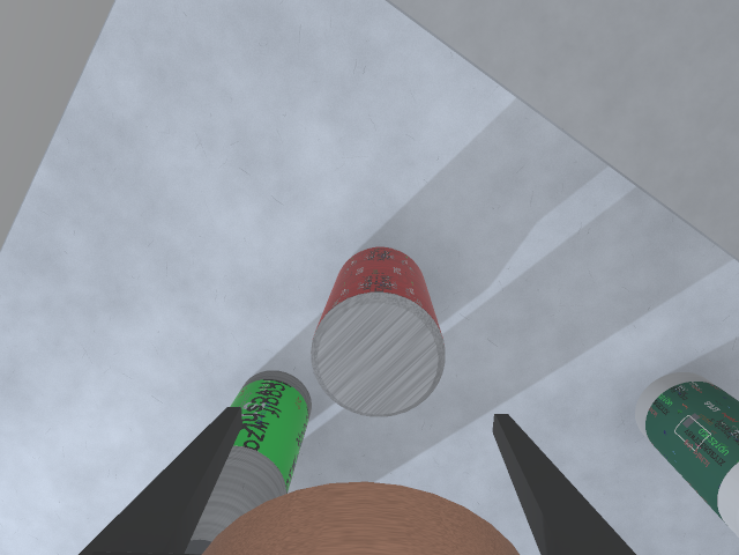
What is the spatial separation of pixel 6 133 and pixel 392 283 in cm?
69.6

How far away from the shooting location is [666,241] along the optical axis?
325 millimetres

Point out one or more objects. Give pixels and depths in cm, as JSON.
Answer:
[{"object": "can", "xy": [379, 337], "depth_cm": 22.0}, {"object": "bottle", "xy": [258, 452], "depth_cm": 26.6}]

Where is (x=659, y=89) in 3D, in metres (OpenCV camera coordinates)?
(0.554, -0.358, 0.883)

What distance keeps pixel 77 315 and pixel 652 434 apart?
437 millimetres

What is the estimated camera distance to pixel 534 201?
0.321 meters

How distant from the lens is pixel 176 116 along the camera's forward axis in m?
0.315

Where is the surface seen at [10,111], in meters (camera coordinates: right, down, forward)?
(-0.491, -0.227, 0.634)

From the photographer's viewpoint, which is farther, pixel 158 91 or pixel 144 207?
pixel 144 207

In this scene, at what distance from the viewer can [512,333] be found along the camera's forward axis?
346 millimetres

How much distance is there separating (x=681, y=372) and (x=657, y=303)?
0.196ft

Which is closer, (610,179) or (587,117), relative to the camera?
(610,179)

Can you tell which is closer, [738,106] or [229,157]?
[229,157]

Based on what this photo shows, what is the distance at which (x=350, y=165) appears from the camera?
12.57 inches

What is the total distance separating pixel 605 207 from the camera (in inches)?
12.62

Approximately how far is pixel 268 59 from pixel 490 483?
36.1 centimetres

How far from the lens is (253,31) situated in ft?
0.984

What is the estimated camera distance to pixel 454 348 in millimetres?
351
